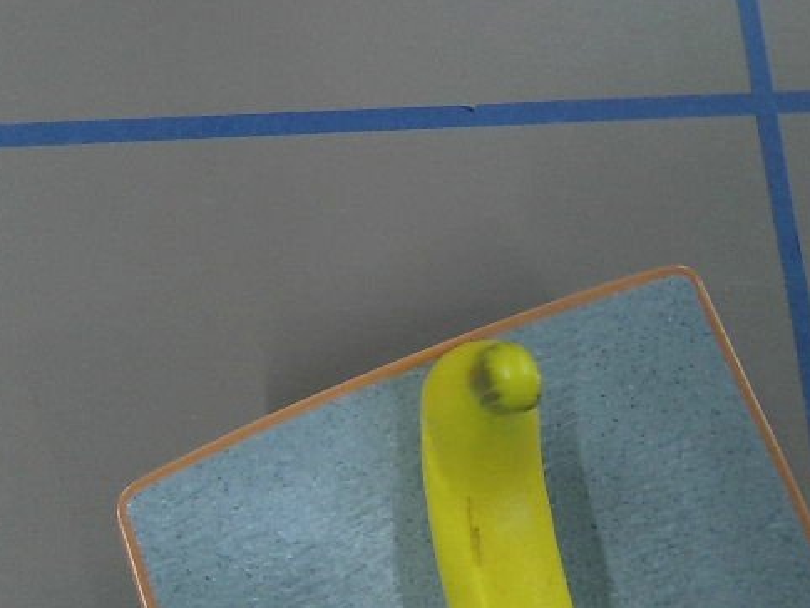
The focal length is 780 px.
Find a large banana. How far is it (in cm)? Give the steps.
Pixel: (487, 499)
Edges: (432, 533), (549, 513)
Span in the image = sqrt((549 - 432)^2 + (533 - 513)^2) = 119 px
True span: about 3.7 cm
Distance = focal length * true span / span in the image = 780 * 3.7 / 119 = 24.3 cm
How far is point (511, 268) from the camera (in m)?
0.329
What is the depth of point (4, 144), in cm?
32.0
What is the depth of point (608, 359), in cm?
26.8
